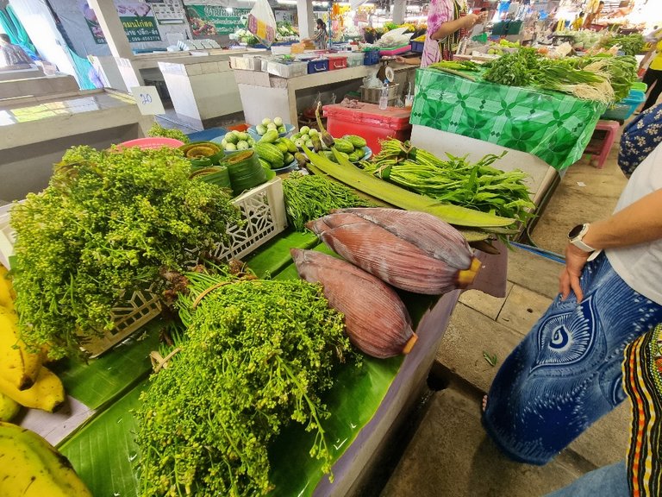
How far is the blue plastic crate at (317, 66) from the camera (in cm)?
434.0
